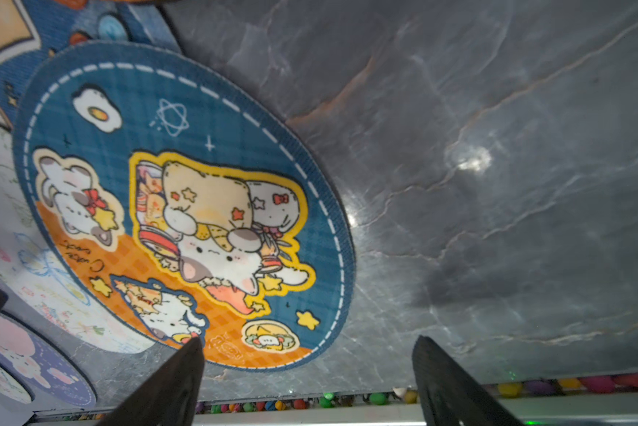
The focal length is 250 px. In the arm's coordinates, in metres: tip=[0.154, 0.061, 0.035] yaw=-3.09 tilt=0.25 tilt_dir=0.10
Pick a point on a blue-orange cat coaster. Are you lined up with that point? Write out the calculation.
Blue-orange cat coaster: at (183, 203)
Spot straight below the gripper: (321, 302)
Gap right in the image ~ -0.064 m
Gap up in the image ~ 0.043 m
Image right, in the arm's axes = (cos(yaw), sin(yaw)) = (cos(-3.09), sin(-3.09)) = (-0.999, -0.052)
Image up, in the arm's axes = (-sin(yaw), cos(yaw)) = (0.052, -0.999)
Move = gap right * image right + gap up * image up = -0.064 * (-0.999, -0.052) + 0.043 * (0.052, -0.999) = (0.066, -0.040) m
Goal = tip + move = (0.154, 0.061) + (0.066, -0.040) = (0.220, 0.021) m
Length of the move = sqrt(0.066**2 + (-0.040)**2) = 0.077 m
Lined up (within 0.02 m)? 0.077 >= 0.02, so no
